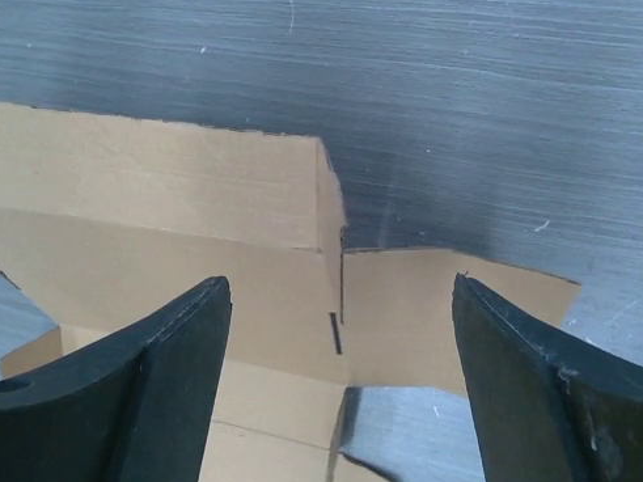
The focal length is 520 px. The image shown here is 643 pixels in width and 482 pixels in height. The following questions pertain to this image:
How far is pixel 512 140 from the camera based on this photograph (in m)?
0.38

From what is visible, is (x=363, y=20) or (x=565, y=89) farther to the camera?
(x=363, y=20)

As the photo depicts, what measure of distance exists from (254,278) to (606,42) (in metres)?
0.30

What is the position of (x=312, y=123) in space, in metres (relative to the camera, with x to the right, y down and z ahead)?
(-0.007, -0.096, 0.420)

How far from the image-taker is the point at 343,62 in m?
0.41

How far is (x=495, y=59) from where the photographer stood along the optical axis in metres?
0.38

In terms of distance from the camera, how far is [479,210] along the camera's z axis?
1.264 feet

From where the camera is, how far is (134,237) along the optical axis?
0.921 ft

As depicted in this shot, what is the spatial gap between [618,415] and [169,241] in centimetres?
24.5

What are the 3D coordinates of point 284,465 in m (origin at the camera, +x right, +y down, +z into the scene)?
(-0.030, 0.183, 0.428)

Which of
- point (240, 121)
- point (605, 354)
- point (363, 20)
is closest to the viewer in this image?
point (605, 354)

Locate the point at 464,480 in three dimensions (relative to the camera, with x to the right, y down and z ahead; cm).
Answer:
(10.9, 18.1, 39.1)

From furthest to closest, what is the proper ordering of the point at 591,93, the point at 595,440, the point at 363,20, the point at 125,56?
the point at 125,56
the point at 363,20
the point at 591,93
the point at 595,440

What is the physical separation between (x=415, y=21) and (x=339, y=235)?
0.722 feet

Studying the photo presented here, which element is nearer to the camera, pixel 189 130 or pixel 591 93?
pixel 189 130

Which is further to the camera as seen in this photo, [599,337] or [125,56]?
[125,56]

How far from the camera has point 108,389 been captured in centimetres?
7.9

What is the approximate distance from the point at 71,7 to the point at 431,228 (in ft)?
1.29

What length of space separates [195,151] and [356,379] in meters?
0.22

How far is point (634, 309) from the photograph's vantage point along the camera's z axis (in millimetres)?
357

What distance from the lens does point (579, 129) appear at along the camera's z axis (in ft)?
1.20

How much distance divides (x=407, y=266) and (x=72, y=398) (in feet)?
0.66

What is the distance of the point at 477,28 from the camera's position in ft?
1.26
